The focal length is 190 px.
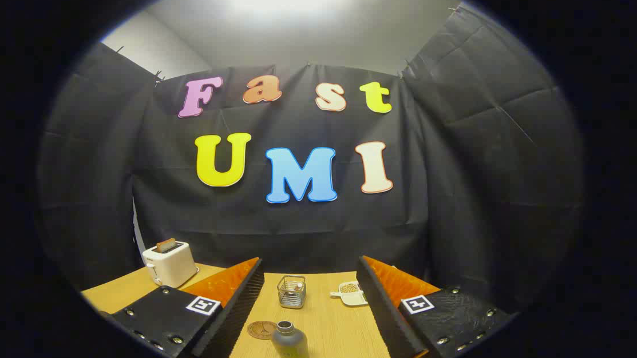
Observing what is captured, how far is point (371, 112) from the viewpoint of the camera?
3.080 feet

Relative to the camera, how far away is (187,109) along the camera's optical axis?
2.687 feet

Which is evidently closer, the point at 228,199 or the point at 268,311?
the point at 268,311

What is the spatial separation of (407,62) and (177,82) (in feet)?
5.172

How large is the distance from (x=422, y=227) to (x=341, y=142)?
0.618 metres

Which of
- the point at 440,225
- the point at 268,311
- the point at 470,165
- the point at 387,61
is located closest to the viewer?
the point at 268,311

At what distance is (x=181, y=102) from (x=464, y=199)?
1.577 metres

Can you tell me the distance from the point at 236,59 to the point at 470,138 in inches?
56.35

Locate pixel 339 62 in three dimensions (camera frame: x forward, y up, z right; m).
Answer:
(0.993, 0.880, 0.144)

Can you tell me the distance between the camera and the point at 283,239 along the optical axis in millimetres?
765

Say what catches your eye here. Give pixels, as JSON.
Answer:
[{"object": "pale wood-grain table", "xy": [337, 339]}]

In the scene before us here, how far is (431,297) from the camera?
6.2 centimetres

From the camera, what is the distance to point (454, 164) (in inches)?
26.54

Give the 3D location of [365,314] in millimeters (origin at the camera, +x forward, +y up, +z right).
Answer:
(368, -419, 132)

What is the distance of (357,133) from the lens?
0.904m

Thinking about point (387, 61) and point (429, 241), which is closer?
point (429, 241)

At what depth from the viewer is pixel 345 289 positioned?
0.513 metres

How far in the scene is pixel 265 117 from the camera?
86.3 cm
